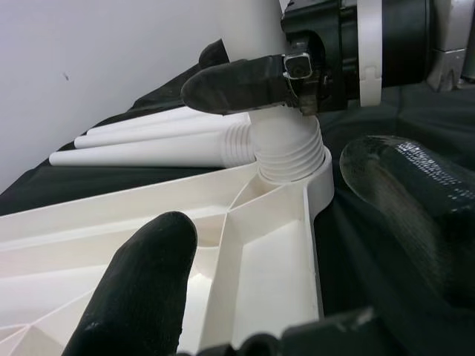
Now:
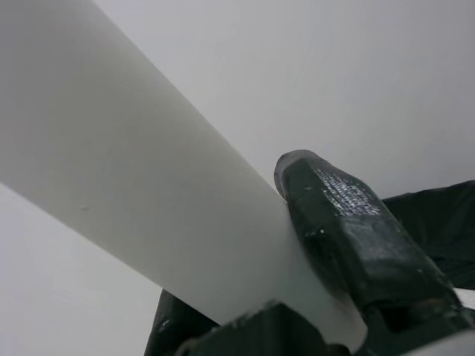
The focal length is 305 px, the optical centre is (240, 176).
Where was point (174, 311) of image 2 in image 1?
on the gripper
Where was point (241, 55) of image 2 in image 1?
out of view
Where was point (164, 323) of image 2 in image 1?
on the gripper
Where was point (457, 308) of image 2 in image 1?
on the gripper
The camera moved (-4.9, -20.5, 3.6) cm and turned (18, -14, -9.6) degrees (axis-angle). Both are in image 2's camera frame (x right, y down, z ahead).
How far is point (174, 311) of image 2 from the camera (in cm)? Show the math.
Match in image 1: it moves with the camera, so can't triangulate
Depth by eye ≈ 6.4 cm
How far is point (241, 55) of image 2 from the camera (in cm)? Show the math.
Match in image 1: out of view, so can't triangulate
Depth by eye ≈ 44.3 cm
